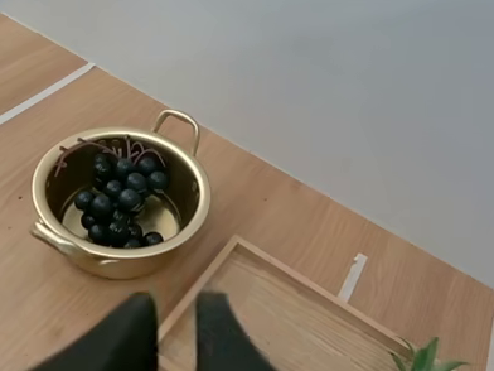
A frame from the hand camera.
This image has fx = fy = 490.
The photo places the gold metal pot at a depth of 21in.
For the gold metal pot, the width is 7in.
